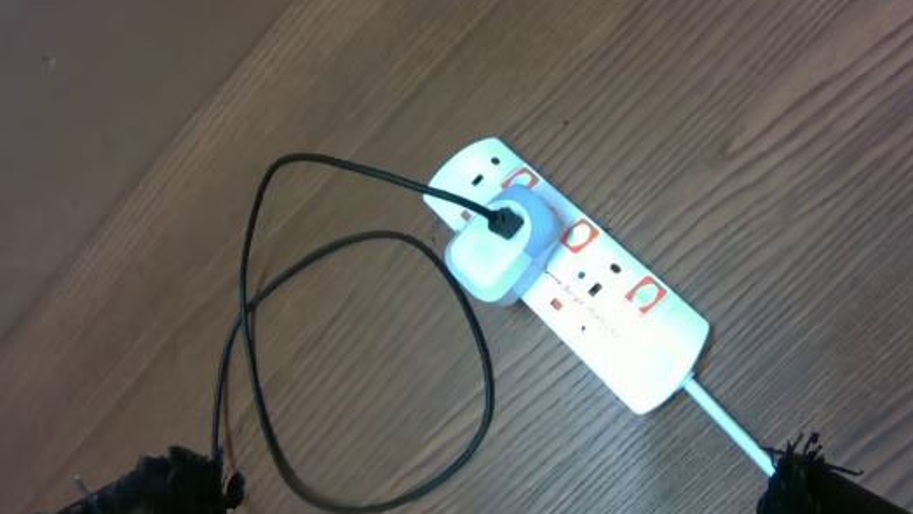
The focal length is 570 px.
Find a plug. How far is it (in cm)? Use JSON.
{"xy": [499, 250], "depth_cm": 32.6}
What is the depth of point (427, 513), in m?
0.37
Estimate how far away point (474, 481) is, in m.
0.36
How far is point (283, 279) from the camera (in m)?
0.45
